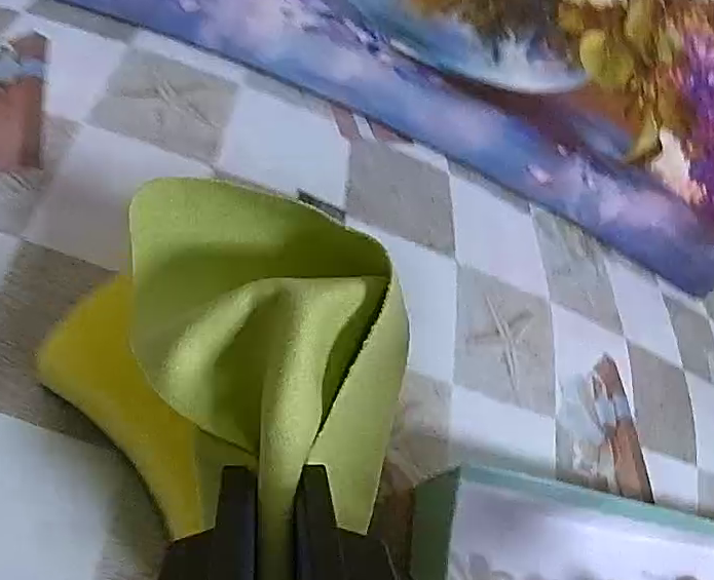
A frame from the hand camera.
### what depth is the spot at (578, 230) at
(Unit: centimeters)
I'd say 39.1 cm.

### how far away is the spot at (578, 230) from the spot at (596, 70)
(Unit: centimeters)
10.9 cm

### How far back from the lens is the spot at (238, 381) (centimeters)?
Estimated at 12.4 cm.

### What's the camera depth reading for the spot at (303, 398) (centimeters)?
The camera is 11.6 cm from the spot at (303, 398).

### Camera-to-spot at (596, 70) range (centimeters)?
Around 32.0 cm.

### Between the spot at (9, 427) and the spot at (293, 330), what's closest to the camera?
the spot at (293, 330)

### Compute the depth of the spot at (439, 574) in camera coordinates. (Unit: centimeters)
19.2 cm from the camera.

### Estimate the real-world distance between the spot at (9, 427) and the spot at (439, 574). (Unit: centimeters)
It comes to 14.9 cm.

